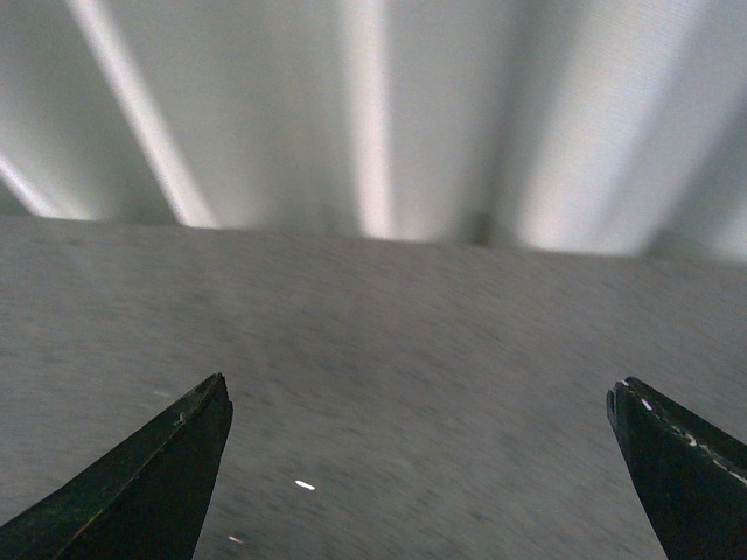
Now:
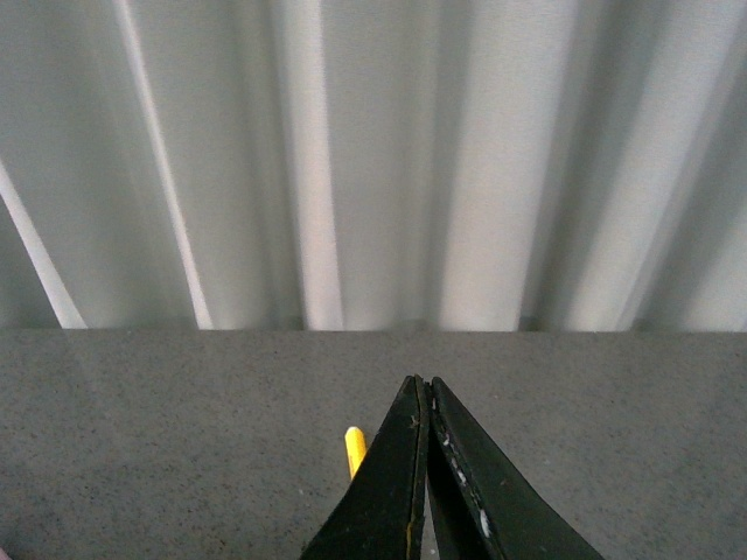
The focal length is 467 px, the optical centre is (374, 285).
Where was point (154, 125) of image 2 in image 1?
out of view
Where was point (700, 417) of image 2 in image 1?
out of view
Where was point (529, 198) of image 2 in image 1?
out of view
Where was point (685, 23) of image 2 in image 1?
out of view
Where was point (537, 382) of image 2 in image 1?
out of view
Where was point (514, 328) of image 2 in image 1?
out of view
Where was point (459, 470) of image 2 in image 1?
on the gripper
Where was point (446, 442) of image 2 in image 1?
on the gripper
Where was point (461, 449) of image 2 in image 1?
on the gripper
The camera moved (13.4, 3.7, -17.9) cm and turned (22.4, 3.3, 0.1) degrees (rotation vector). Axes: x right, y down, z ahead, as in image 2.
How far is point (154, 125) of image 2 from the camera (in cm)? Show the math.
Same point in image 1: out of view, so can't triangulate
Depth by eye ~ 41.4 cm
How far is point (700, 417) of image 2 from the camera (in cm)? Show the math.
Same point in image 1: out of view, so can't triangulate
Depth by eye ~ 44.2 cm
